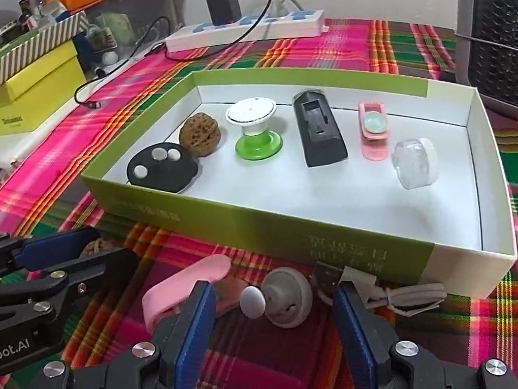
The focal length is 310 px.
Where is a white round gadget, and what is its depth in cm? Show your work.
Position in the image: (284, 299)
Edge pixels: (270, 320), (286, 267)
Size in the image = √((286 - 270)² + (320 - 267)²) = 55 px
Actual size ≈ 2.3 cm
Depth = focal length × actual size / size in the image = 310 × 2.3 / 55 = 13.0 cm
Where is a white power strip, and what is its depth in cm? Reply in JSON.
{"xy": [243, 24], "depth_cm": 40.5}
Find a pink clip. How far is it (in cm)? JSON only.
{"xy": [182, 284], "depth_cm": 12.8}
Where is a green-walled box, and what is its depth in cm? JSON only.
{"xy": [273, 237], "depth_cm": 14.0}
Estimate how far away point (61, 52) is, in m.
0.379
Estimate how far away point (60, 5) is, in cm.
42.0
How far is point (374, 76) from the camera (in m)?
0.203
